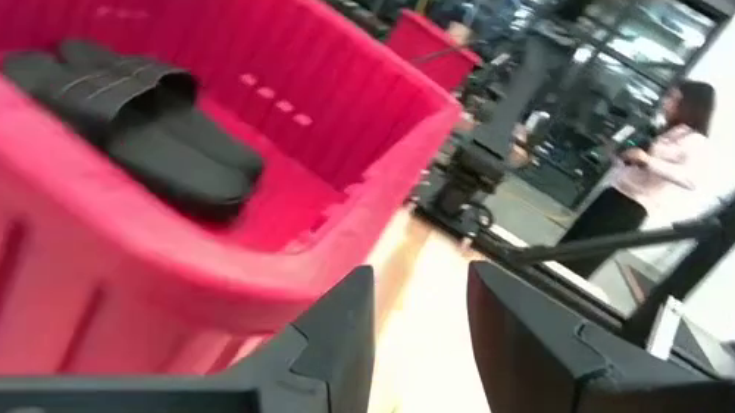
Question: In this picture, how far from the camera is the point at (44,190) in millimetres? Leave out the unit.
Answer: 111

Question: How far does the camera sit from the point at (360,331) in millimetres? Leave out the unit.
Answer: 78

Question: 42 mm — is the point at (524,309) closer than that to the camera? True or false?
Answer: false

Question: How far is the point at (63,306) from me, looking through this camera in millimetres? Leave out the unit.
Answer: 145

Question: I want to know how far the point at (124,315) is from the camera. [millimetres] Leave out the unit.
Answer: 140

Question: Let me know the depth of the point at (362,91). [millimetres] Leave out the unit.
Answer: 636

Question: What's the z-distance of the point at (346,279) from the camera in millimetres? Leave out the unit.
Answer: 94

